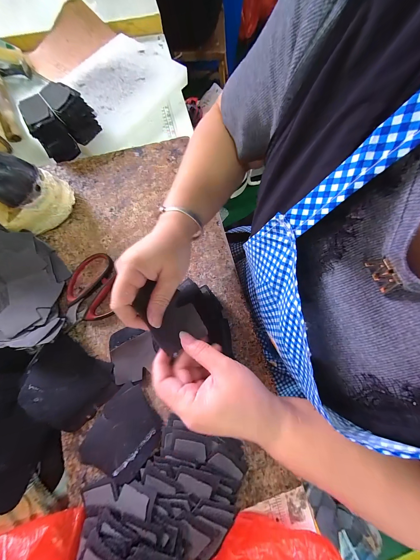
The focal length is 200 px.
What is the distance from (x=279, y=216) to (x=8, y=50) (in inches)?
28.02

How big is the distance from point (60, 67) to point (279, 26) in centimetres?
57.6

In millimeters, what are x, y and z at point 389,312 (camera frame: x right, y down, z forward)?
(123, 22, 138)

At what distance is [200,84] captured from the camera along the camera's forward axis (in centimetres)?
118.7

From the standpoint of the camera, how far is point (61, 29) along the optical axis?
17.55 inches

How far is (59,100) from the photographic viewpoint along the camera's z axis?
1.097ft

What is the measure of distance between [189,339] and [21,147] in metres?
0.54

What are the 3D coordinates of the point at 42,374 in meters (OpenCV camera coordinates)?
(-0.225, 0.128, 0.270)

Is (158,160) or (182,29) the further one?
(182,29)

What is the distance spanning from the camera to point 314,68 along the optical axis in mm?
139

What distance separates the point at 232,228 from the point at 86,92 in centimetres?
42.0

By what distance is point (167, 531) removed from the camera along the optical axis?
22.0 centimetres

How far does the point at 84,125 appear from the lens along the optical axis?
36.3 cm

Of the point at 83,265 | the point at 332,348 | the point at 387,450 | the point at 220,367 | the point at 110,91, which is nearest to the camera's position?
the point at 387,450

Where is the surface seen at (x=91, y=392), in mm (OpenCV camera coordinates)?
(-160, 152, 271)

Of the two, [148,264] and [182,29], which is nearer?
[148,264]

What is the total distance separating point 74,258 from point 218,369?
296 mm

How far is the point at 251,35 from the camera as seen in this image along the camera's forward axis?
1.41 m

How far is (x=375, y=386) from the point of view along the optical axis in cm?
13.8

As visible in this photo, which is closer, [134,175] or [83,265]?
[83,265]

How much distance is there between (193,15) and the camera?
815mm

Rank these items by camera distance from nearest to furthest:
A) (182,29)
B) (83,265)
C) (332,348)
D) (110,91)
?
(332,348), (83,265), (110,91), (182,29)

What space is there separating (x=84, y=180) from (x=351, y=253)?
434 mm
